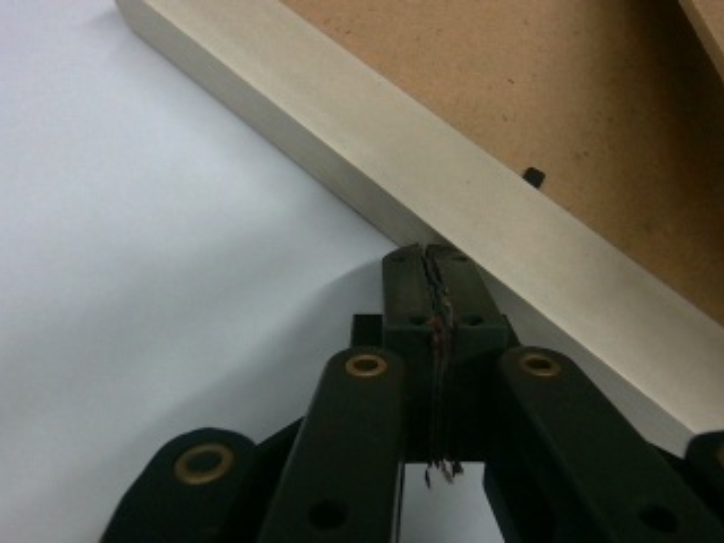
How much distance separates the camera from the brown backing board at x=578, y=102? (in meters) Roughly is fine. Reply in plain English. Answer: Somewhere near 0.17 metres.
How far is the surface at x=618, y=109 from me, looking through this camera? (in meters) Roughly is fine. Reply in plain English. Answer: Close to 0.17 metres.
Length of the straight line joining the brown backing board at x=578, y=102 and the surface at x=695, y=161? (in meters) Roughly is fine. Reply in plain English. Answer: 0.05 metres
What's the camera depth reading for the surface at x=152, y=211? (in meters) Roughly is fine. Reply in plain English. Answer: Approximately 0.14 metres.
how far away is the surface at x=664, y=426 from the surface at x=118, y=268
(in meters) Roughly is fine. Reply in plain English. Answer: Just about 0.14 metres.
